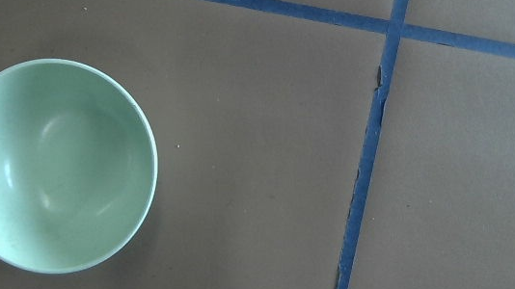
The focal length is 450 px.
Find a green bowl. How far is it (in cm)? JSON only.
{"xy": [54, 162], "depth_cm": 32.0}
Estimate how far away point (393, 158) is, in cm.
32.1
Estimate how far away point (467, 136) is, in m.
0.318
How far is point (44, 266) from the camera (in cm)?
28.3
